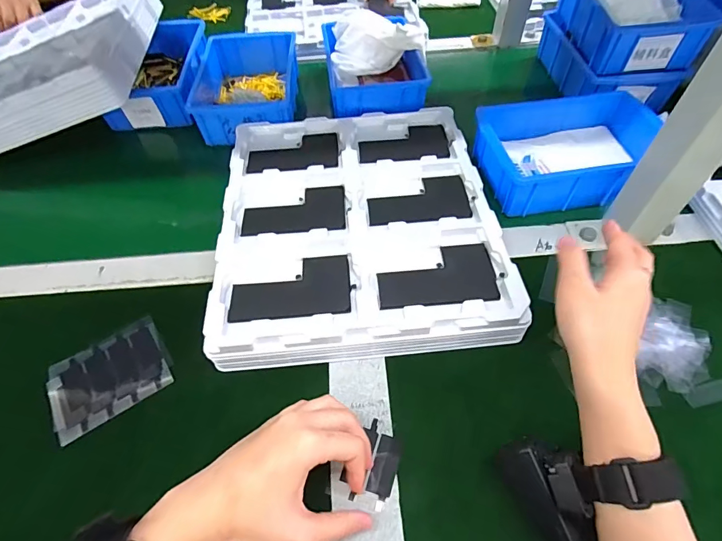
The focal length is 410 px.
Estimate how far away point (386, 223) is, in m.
0.414
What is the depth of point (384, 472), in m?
0.308
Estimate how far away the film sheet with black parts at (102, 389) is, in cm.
36.0
